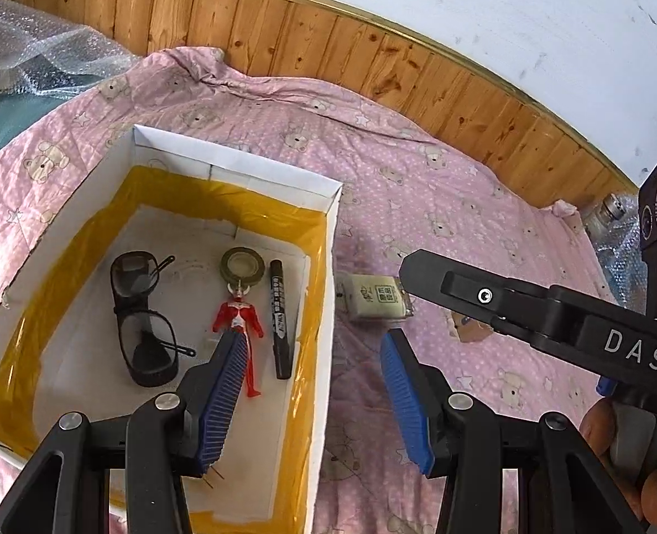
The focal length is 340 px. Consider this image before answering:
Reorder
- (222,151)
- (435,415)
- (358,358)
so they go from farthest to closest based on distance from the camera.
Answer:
(358,358)
(222,151)
(435,415)

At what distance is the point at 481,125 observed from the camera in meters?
0.62

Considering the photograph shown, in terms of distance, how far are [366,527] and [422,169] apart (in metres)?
0.59

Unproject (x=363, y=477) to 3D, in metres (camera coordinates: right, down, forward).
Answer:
(0.034, 0.197, 0.274)

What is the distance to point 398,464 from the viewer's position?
0.29 metres

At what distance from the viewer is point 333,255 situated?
43.1 centimetres

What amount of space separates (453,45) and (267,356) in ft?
1.99

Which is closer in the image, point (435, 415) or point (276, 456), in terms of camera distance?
point (435, 415)

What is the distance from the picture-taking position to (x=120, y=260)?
30.6cm

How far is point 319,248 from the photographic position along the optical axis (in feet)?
1.12

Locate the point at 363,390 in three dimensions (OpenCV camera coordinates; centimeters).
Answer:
(3.6, 12.7, 33.3)

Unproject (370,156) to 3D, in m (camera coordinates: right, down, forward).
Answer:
(0.078, -0.200, 0.594)

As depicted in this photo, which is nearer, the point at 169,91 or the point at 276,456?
the point at 276,456

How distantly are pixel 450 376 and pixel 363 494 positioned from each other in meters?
0.18

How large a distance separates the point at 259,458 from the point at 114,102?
535mm

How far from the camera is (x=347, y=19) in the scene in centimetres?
48.8

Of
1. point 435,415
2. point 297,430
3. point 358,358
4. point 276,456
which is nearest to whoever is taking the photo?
point 435,415

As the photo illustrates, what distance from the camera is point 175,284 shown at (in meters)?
0.33

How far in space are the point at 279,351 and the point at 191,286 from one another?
0.375ft

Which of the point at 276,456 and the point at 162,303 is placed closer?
the point at 276,456

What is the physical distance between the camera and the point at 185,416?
0.247 ft

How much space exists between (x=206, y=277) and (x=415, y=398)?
0.30 metres

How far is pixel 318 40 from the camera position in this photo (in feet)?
1.71
